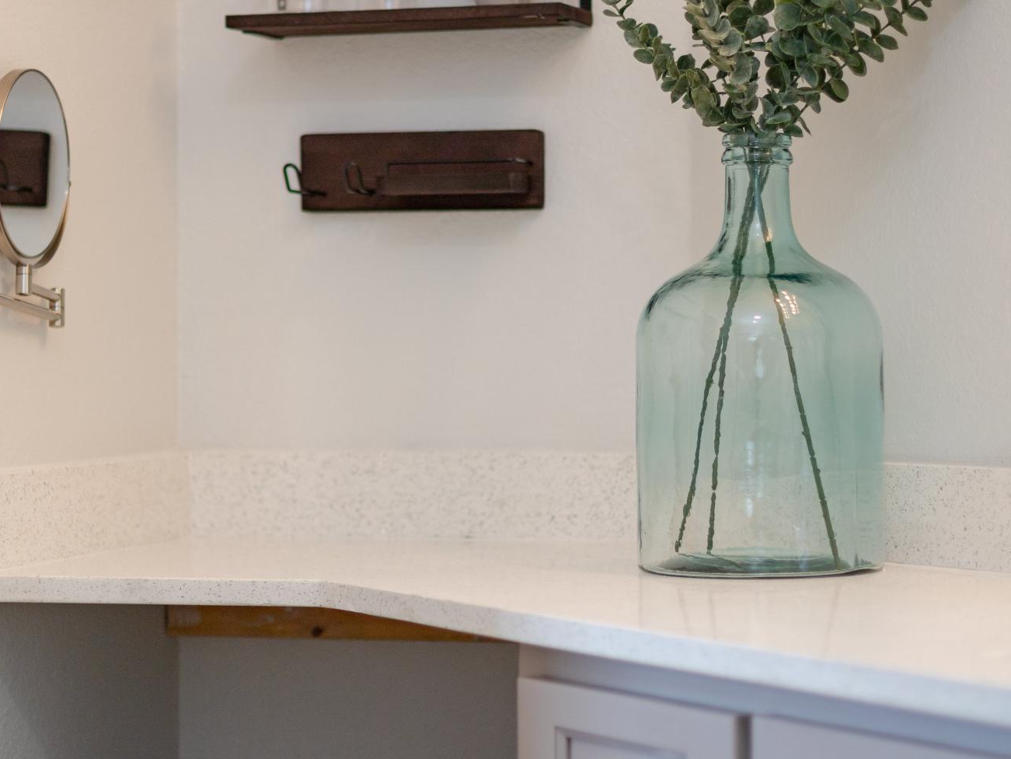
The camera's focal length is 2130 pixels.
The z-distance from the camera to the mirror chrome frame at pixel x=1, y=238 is 1.99 metres.
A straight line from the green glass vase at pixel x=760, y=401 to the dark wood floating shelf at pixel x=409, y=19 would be 0.54 metres long.
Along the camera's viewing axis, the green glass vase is 1.95 metres out.
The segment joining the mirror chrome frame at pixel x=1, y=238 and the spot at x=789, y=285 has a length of 0.73 metres.
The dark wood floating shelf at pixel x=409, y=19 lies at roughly 2.17 metres from the camera.
